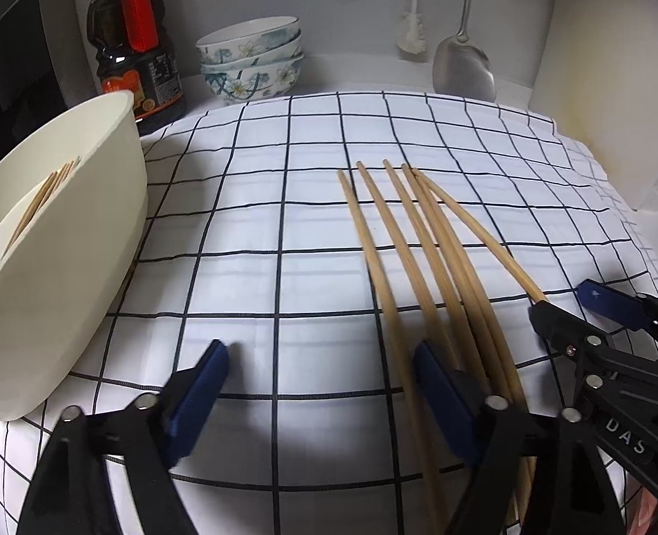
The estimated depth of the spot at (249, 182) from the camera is 192 millimeters.
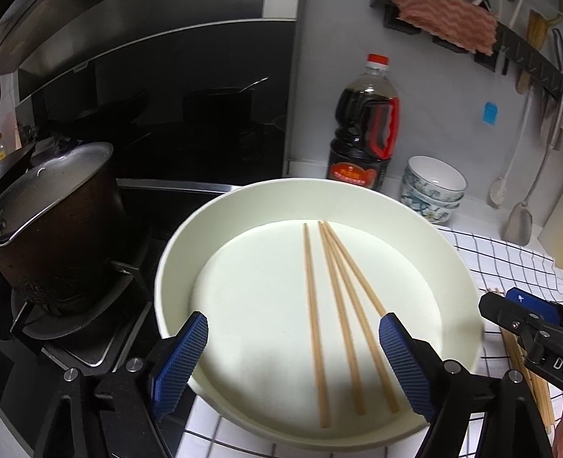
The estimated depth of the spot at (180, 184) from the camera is 444 millimeters.
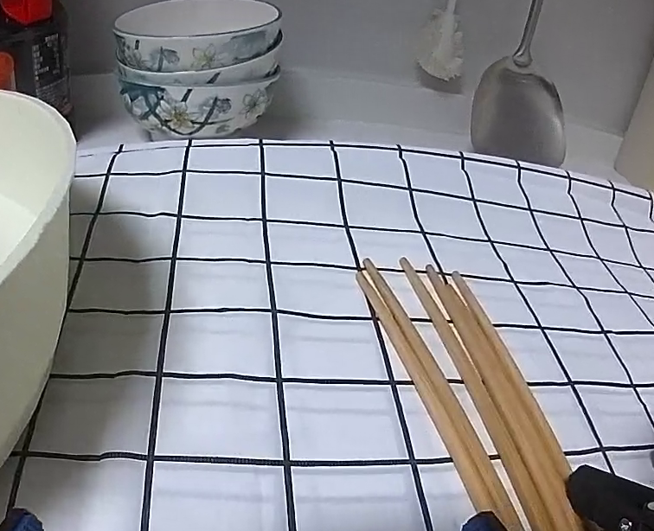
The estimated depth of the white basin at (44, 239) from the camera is 130 millimeters.
